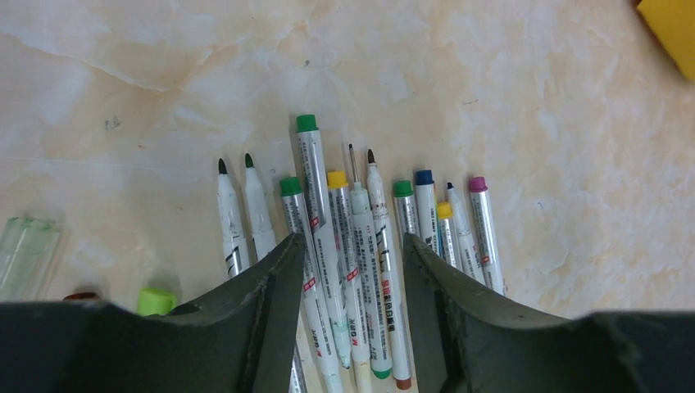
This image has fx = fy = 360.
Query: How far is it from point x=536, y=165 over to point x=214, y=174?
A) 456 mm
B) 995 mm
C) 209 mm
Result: C
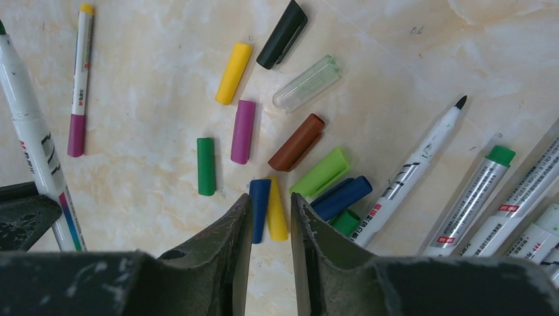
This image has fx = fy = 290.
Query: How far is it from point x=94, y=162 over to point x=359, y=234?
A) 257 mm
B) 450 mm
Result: A
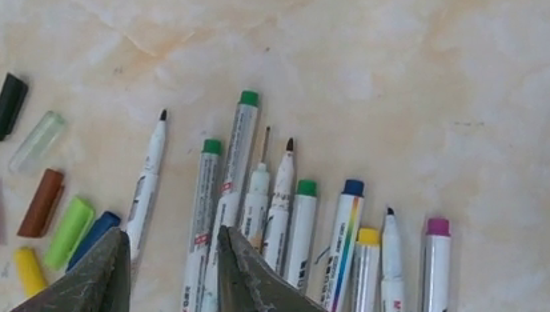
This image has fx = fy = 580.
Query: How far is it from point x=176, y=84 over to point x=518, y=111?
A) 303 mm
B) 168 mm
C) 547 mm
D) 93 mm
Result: B
